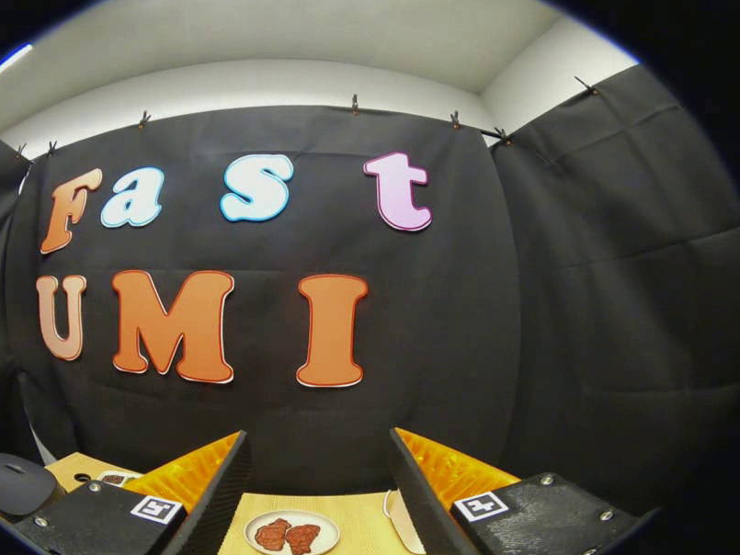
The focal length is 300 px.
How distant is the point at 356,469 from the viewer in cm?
66.3

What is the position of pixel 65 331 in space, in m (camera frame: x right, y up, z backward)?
(-0.920, -0.164, -0.518)

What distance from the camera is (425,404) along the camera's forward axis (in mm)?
749

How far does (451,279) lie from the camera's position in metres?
0.86

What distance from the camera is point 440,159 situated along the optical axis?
1.03 metres

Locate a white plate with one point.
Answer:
(291,534)

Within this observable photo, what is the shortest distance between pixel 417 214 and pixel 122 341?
968 mm

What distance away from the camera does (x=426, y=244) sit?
880 millimetres

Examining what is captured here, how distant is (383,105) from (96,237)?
1.31m

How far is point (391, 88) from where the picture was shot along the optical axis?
121.3cm

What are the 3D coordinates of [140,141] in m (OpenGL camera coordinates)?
(-0.775, 0.594, -0.701)

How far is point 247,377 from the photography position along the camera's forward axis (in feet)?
2.14

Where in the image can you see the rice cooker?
(7, 482)

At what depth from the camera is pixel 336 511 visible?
1.652 feet

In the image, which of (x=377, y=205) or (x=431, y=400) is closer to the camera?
(x=431, y=400)

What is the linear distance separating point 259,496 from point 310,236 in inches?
32.59

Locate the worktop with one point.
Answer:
(360, 536)

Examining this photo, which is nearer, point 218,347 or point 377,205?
point 218,347

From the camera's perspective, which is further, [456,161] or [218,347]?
[456,161]

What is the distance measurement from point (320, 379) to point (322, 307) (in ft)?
0.69
